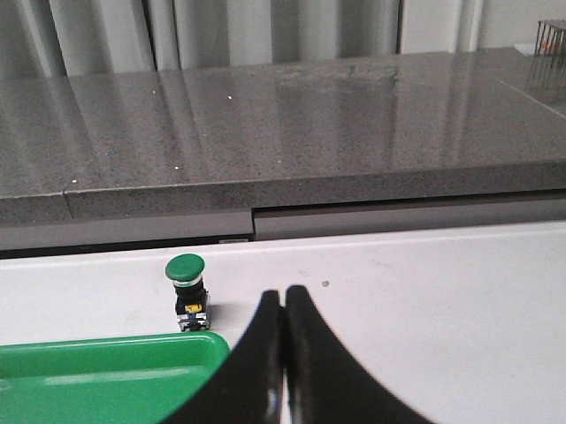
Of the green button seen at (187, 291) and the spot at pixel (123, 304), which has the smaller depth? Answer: the green button seen at (187, 291)
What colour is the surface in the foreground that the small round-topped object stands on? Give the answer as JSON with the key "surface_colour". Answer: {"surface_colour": "white"}
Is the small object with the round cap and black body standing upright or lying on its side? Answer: Standing upright
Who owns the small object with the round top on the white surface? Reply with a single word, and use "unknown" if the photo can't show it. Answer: unknown
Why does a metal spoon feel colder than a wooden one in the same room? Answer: Metal conducts heat away from your hand faster than wood does.
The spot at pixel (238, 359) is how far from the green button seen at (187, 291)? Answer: Approximately 36.6 centimetres.
